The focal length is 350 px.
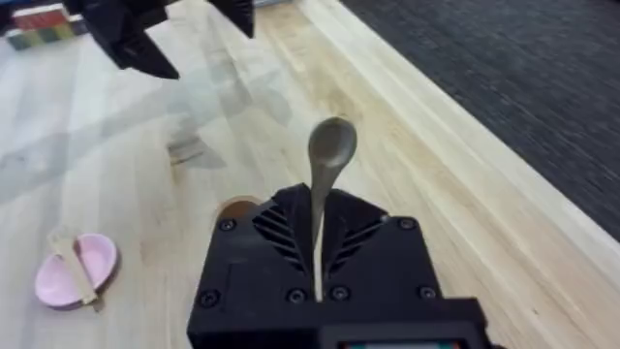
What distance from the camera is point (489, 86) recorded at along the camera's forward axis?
76.84 inches

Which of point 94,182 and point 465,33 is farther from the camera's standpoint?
point 465,33

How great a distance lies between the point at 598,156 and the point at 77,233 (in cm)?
189.6

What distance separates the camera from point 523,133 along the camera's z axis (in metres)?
1.687

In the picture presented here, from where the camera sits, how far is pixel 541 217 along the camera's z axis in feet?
1.228

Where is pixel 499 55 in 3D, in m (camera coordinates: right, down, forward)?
(1.123, -0.690, 2.149)

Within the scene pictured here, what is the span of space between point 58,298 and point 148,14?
0.319 m

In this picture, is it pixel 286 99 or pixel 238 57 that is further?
pixel 238 57

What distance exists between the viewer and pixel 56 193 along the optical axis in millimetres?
456

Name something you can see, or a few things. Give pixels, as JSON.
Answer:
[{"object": "pale wooden spoon", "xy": [329, 155]}]

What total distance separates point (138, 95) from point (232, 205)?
0.360 meters

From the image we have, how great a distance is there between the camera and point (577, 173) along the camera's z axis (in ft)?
4.898

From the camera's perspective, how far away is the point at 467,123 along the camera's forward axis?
48.1 cm

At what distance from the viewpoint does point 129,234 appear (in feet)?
1.326

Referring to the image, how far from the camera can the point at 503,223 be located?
37.4 cm

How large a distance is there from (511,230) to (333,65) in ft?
1.246

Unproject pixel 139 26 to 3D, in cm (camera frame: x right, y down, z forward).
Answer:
(-18.0, -14.7, 36.3)
